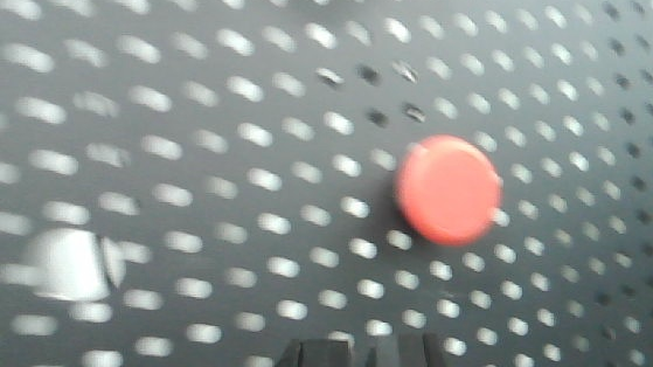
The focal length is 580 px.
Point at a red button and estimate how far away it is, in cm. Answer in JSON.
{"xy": [450, 189], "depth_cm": 21.2}
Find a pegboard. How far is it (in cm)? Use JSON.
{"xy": [608, 265], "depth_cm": 26.8}
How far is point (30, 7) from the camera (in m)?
0.177
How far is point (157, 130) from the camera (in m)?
0.190
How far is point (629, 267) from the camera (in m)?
0.274
